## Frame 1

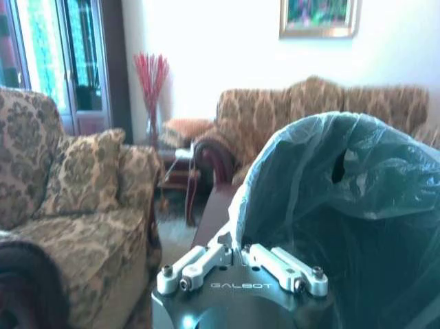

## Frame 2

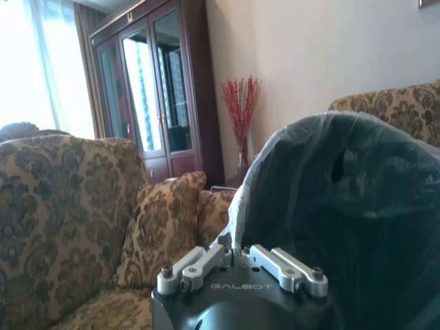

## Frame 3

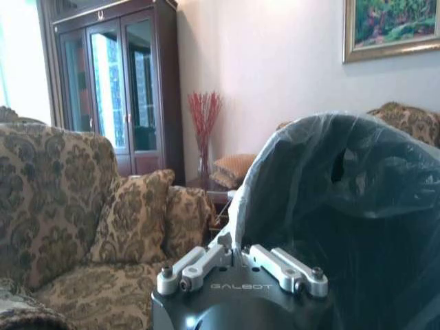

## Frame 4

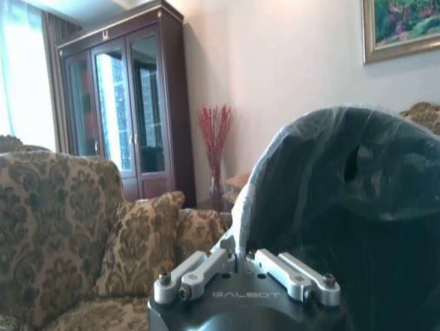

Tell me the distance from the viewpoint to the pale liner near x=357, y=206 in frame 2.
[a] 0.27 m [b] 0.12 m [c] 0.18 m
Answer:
[a] 0.27 m
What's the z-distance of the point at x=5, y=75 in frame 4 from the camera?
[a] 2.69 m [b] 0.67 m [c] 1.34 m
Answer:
[a] 2.69 m
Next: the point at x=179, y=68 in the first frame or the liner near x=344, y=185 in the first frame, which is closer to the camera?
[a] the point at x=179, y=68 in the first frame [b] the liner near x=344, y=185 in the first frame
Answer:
[b] the liner near x=344, y=185 in the first frame
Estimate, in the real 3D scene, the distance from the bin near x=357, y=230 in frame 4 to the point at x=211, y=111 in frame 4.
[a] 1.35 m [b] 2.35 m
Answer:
[b] 2.35 m
